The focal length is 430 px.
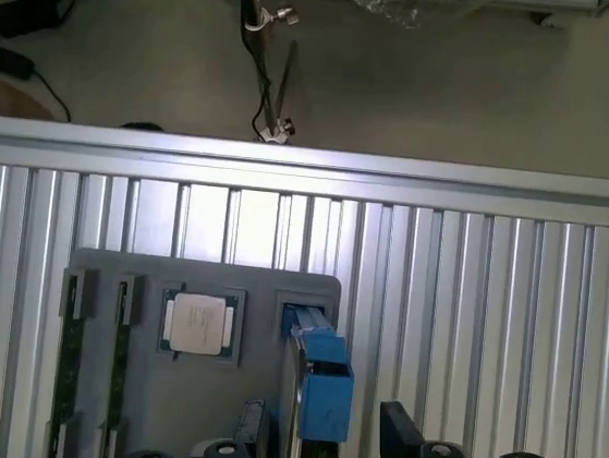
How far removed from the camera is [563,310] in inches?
13.19

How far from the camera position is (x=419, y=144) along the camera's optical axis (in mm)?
1196

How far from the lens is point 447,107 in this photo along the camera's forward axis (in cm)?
121.1

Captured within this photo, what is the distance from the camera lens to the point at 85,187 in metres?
0.329

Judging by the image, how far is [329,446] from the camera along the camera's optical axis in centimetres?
16.8

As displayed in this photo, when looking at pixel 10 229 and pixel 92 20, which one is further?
pixel 92 20

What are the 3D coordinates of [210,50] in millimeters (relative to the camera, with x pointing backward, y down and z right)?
(-1196, -494, -260)

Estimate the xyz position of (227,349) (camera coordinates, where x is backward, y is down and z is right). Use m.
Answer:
(-0.303, 0.087, -0.056)

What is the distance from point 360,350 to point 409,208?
0.115 meters

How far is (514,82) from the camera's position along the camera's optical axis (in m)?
1.231

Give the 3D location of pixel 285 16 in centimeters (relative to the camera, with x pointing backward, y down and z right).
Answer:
(-42.4, -20.7, -1.8)

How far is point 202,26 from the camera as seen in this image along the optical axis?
1200mm

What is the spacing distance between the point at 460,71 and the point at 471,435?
112.2 cm

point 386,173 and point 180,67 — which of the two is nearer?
point 386,173

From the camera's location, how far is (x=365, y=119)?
1193 millimetres

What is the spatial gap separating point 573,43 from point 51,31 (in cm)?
146.6

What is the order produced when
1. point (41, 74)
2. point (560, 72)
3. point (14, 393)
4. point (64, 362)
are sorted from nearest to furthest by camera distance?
point (64, 362) < point (14, 393) < point (41, 74) < point (560, 72)

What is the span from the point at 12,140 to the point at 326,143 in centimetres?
91.8

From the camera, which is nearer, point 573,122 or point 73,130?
point 73,130

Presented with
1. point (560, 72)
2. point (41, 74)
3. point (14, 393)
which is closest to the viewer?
point (14, 393)

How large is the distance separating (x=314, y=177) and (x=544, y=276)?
0.195 metres

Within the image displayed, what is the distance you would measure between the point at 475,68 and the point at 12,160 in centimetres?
121.3

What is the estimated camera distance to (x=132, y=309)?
296 millimetres
